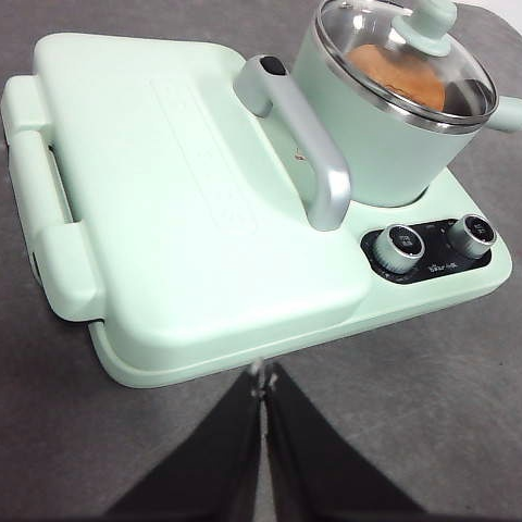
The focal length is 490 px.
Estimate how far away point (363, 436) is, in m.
0.34
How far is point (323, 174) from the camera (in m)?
0.30
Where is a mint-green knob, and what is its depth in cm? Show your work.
Location: (423, 29)
Edges: (395, 28), (450, 28)
Span in pixels = 450 - 395 = 55 px
Real span ≈ 3.9 cm
Distance from the camera = focal length * real span / span in pixels = 490 * 3.9 / 55 = 34.7 cm
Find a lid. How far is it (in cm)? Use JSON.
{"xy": [397, 49], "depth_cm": 37.8}
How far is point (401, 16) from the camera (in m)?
0.38
